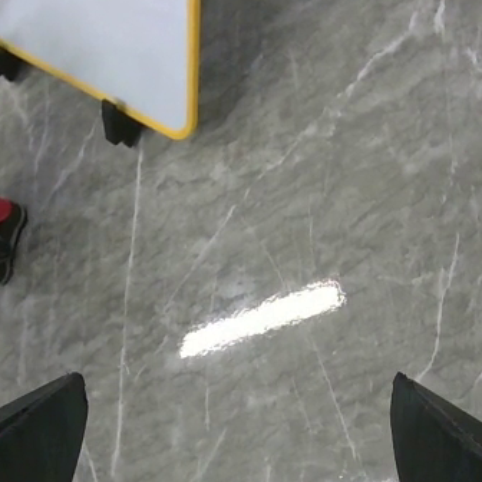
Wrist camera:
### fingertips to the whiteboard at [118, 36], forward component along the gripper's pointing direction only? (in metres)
0.297m

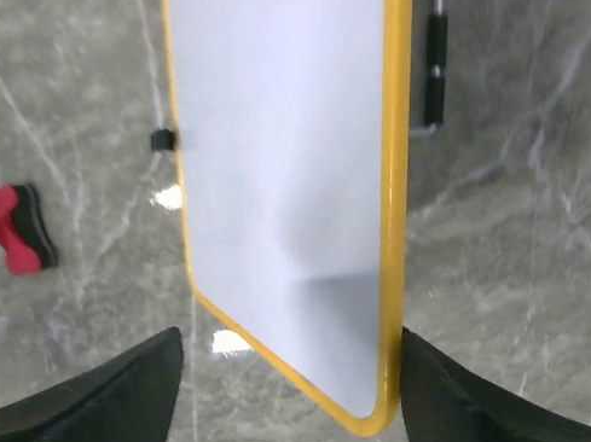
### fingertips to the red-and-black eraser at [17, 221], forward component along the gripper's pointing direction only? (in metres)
0.190m

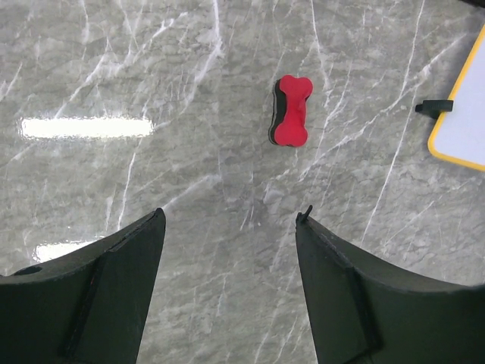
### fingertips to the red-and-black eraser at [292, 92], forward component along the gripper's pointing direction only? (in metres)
0.184m

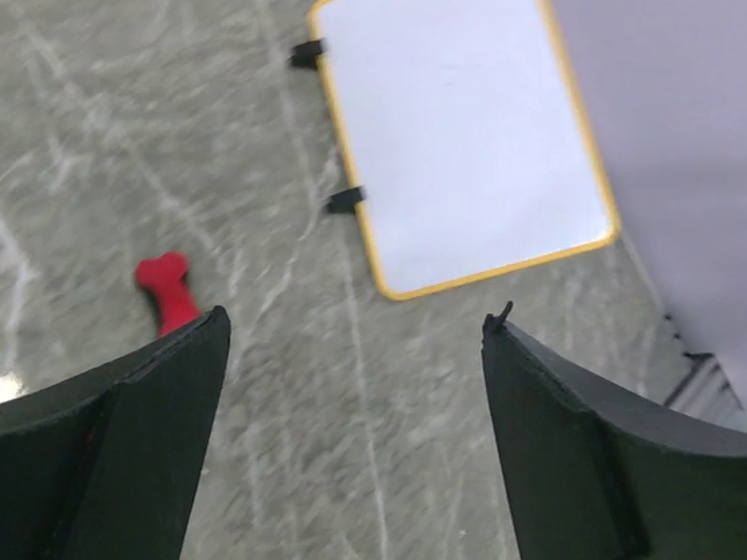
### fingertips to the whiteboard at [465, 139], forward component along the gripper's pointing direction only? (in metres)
0.303m

